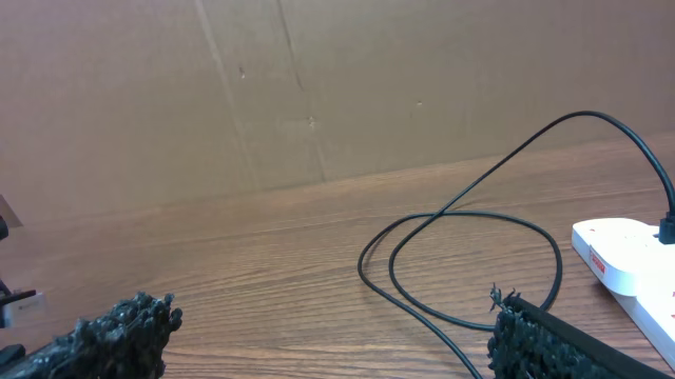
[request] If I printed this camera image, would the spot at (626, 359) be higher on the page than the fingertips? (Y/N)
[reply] N
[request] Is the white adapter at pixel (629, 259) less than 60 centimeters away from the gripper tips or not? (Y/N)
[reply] Y
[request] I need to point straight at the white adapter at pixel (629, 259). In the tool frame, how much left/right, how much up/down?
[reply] right by 23.2 centimeters, down by 9.2 centimeters
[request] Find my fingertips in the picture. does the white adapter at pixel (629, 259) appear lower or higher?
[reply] higher
